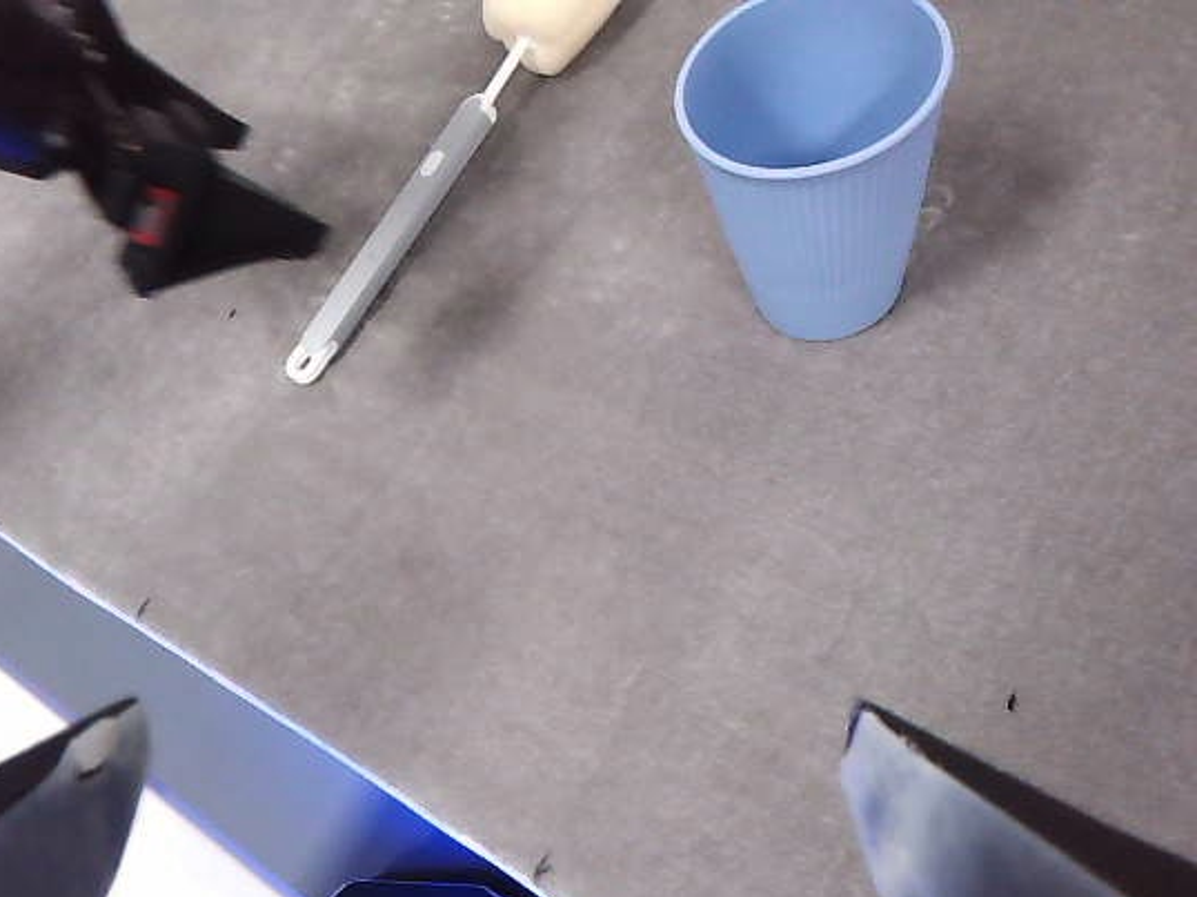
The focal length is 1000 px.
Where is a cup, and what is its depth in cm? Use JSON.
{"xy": [808, 99], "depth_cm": 34.5}
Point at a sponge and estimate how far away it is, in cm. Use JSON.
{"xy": [557, 38], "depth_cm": 47.4}
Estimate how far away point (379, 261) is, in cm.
46.3
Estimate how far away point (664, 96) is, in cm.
47.1
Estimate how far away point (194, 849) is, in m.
0.389
